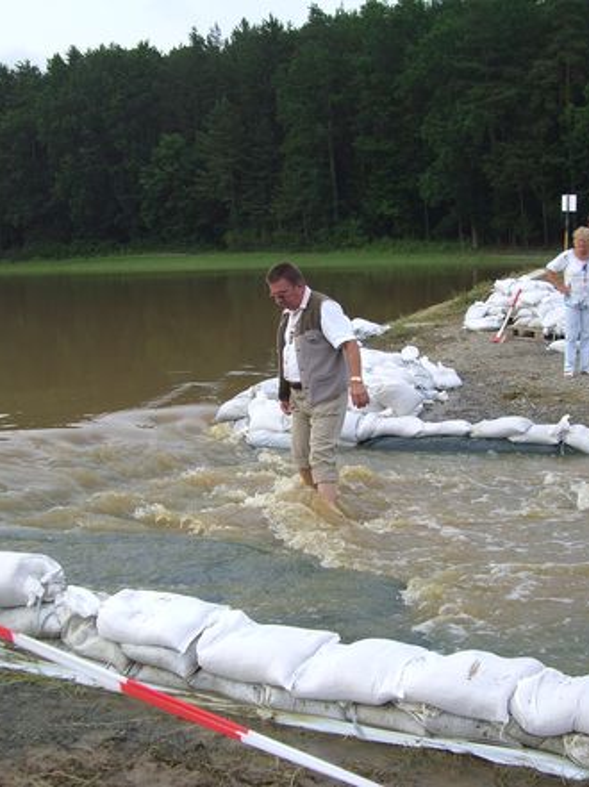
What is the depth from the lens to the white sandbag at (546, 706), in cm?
367.0
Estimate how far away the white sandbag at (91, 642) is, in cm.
455.1
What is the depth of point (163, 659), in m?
4.316
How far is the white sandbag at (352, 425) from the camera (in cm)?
922.7
